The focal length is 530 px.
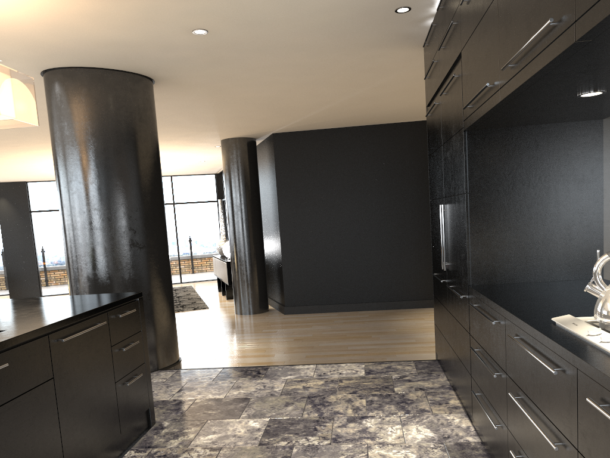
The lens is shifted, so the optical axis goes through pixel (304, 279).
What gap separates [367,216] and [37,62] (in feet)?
16.1

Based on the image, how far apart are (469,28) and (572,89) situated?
2.65 ft

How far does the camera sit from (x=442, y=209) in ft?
11.3

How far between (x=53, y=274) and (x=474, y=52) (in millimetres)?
12384

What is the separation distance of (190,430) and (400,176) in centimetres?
551

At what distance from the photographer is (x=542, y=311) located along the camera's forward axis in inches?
80.3

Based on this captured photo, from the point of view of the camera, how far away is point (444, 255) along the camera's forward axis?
3.48 m

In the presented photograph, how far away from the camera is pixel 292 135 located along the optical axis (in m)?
7.78

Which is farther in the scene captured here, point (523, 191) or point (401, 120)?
point (401, 120)

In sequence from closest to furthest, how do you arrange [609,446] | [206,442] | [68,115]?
[609,446] < [206,442] < [68,115]

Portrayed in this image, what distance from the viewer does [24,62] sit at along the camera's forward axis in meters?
3.91

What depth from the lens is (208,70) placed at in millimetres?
4424

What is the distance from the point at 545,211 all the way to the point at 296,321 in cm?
507

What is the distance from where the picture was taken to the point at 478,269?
9.26 ft

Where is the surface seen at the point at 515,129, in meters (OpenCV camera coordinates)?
(1.09, -0.78, 2.72)

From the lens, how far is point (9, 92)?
8.58 ft

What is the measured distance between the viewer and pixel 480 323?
8.52ft

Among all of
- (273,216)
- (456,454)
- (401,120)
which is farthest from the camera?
(273,216)

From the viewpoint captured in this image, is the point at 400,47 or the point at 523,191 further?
the point at 400,47

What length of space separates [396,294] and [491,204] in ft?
17.0

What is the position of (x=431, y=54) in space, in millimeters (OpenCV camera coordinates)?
(889, -1578, 3693)

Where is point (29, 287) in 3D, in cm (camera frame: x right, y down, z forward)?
(-653, 18, 1247)

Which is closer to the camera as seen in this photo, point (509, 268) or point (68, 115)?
point (509, 268)
